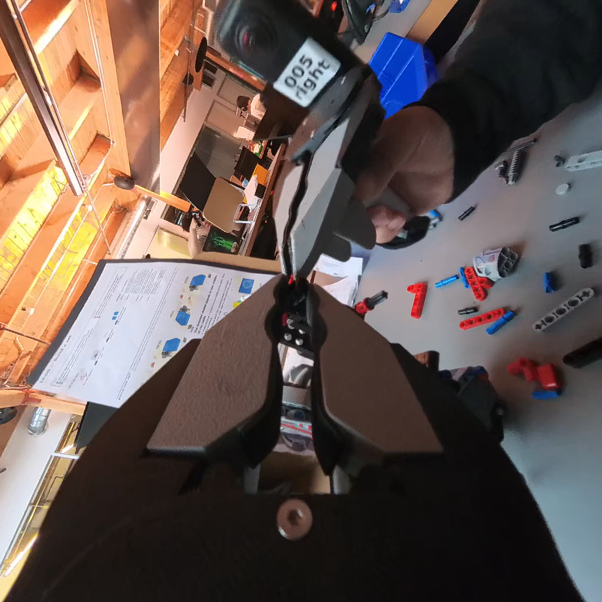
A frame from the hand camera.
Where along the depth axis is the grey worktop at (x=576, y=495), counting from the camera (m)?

0.159 m

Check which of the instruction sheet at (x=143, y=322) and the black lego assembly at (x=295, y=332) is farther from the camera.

the instruction sheet

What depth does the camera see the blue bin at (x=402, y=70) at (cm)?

49.6 cm

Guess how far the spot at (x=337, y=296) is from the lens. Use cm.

49.1 cm

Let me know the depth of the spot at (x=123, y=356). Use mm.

510 mm

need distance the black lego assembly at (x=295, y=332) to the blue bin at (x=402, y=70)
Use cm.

54.5 cm

